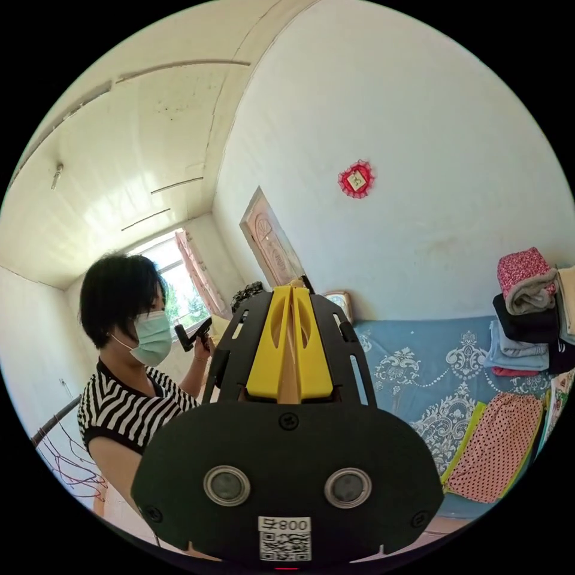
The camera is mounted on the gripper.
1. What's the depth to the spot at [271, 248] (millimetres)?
It's roughly 2541 mm from the lens.
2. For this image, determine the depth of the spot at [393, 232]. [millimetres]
The camera is 1024 mm from the spot at [393, 232].
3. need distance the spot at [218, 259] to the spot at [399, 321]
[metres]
Looks like 3.571 m.
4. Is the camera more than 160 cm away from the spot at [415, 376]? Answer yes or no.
no
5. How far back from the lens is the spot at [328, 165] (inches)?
About 44.5 in from the camera.
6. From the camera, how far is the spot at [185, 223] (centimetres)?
Roughly 320.2 cm.
